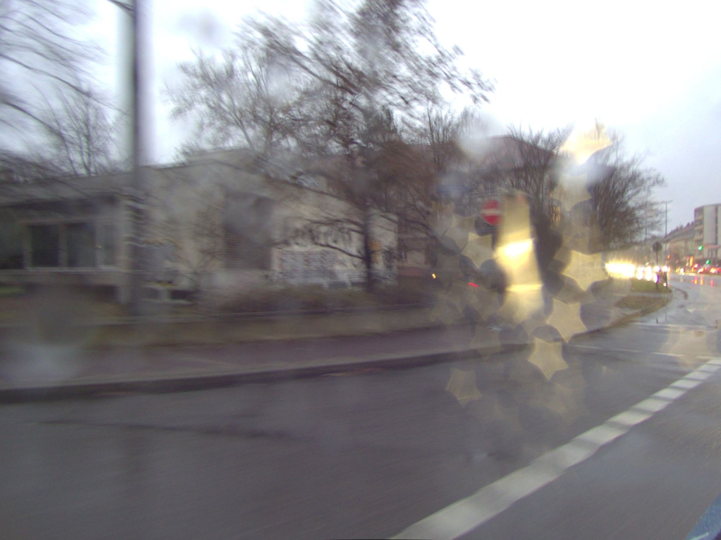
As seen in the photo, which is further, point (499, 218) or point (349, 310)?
point (499, 218)

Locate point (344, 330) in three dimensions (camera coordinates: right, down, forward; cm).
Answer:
(-32, 121, 927)

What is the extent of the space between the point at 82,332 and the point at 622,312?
47.1 ft

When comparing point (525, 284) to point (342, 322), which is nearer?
point (342, 322)

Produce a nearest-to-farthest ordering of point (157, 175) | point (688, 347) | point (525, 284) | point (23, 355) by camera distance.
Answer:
1. point (23, 355)
2. point (688, 347)
3. point (525, 284)
4. point (157, 175)

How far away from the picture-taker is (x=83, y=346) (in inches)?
301

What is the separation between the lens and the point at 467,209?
429 inches

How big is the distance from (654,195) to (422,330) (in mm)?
36533

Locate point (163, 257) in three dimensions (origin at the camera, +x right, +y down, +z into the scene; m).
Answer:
(-7.42, -0.46, 17.30)

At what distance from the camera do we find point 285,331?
8.70m

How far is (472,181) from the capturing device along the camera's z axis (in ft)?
36.3

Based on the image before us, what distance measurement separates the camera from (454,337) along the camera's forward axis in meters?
8.97

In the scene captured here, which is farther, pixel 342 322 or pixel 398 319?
pixel 398 319

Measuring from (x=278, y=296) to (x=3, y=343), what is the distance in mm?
4389

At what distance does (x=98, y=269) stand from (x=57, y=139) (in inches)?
225

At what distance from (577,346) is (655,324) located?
194 inches

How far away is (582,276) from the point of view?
2184 cm

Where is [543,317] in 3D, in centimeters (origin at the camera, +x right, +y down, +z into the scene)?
(538, 135, 1290)

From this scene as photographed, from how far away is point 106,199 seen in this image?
11.5 m

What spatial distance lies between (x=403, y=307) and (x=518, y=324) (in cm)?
351

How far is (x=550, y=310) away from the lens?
14238 mm

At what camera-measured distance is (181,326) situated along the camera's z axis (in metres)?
8.10

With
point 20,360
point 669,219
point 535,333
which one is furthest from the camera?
point 669,219
